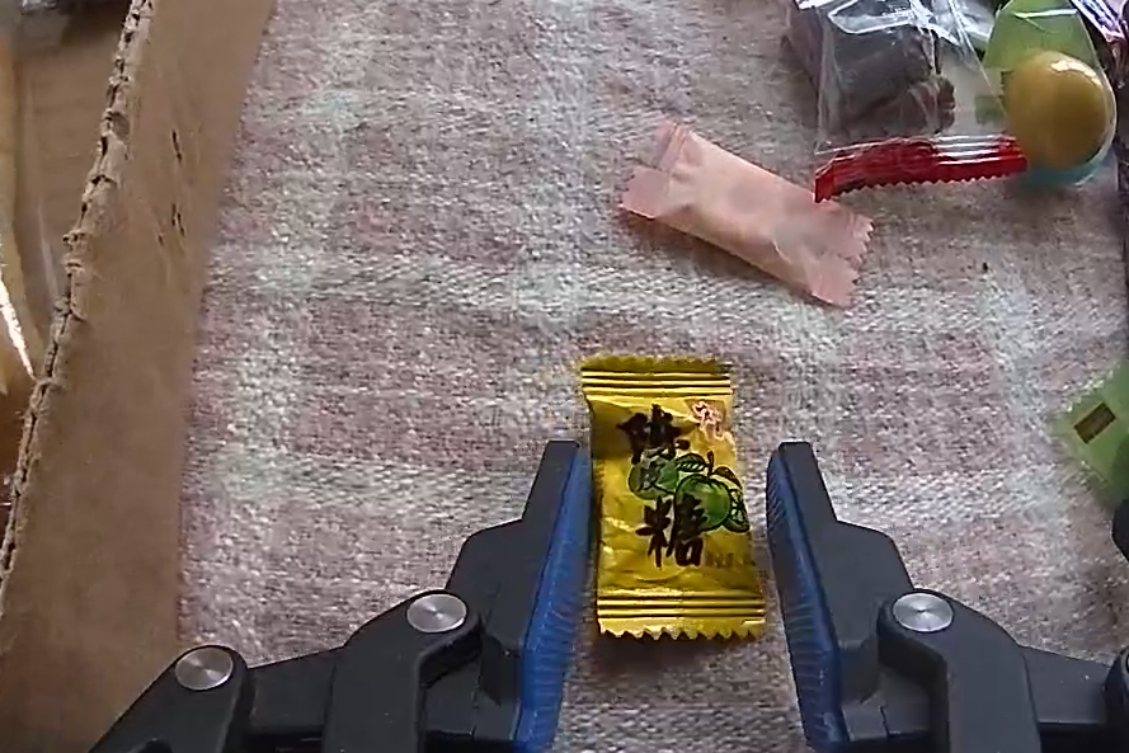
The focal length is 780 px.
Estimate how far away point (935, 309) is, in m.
0.15
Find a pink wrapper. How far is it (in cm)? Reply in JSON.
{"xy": [691, 186], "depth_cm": 15.1}
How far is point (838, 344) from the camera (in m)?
0.15
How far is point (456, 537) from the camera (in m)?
0.12
